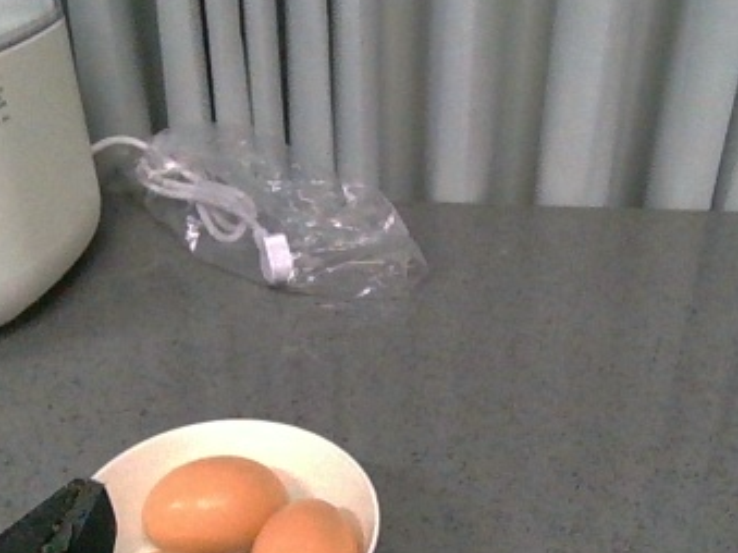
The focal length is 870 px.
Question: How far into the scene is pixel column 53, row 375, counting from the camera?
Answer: Around 48.9cm.

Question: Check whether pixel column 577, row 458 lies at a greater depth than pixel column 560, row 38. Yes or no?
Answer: No.

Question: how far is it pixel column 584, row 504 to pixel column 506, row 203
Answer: Somewhere around 38.2cm.

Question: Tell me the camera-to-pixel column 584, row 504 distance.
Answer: Roughly 39.4cm from the viewpoint.

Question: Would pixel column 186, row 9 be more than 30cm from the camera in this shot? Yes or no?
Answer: Yes.

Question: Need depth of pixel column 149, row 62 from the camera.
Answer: Looks like 69.4cm.

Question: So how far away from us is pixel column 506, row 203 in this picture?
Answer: I'd estimate 73.8cm.

